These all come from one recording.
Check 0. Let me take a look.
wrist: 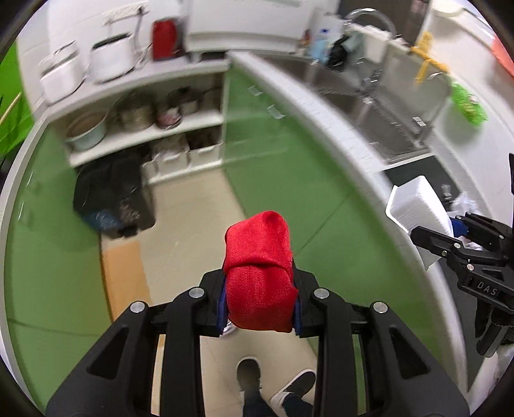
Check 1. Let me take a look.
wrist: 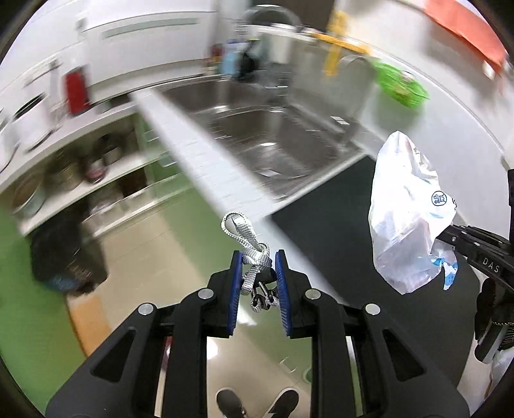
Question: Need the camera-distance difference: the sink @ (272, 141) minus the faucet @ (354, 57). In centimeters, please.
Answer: 37.1 centimeters

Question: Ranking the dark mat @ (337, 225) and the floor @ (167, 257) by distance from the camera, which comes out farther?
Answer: The floor

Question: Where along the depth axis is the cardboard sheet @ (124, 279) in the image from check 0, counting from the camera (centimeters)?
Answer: 82.4 centimeters

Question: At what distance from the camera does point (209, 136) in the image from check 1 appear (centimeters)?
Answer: 44.4 centimeters

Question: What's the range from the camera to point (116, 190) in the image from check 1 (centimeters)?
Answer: 100.3 centimeters

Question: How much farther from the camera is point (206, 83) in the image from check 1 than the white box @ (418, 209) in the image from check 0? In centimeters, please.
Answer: 63.8 centimeters

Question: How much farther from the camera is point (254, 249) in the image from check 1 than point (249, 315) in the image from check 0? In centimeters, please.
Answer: 4.5 centimeters

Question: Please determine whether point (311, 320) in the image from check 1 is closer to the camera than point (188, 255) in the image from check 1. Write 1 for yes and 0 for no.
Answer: 1

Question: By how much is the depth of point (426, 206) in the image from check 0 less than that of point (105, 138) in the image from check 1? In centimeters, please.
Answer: 71.7 centimeters

